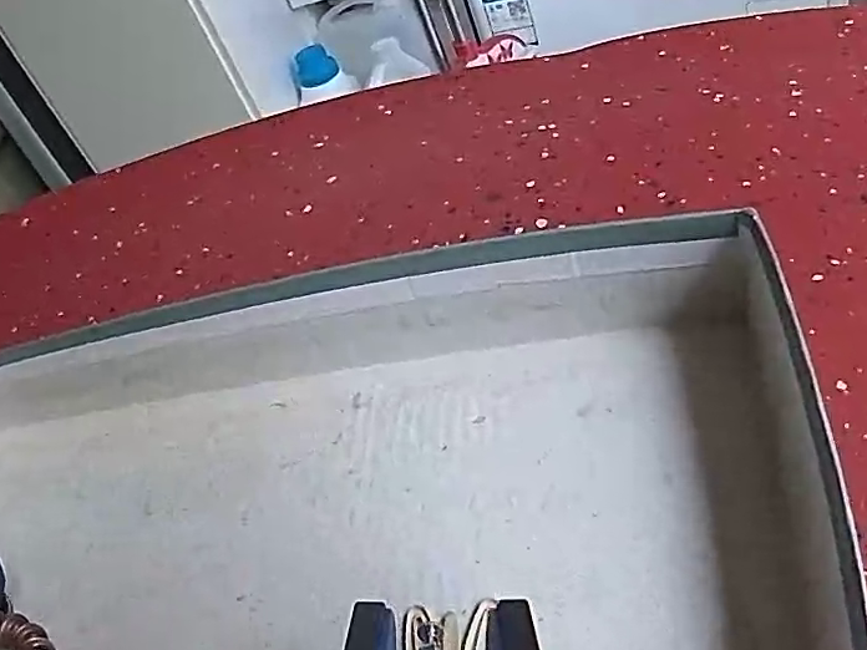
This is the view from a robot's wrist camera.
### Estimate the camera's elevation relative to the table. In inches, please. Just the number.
6.1

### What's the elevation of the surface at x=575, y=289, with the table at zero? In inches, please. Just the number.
0.8

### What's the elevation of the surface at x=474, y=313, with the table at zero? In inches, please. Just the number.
0.7

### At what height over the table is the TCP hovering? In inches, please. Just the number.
1.3

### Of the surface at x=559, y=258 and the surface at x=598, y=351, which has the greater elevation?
surface at x=559, y=258

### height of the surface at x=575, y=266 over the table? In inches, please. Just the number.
1.1

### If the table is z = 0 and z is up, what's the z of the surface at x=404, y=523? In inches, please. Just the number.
0.0

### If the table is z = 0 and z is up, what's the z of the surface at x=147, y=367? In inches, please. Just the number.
0.7

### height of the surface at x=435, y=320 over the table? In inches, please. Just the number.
0.6

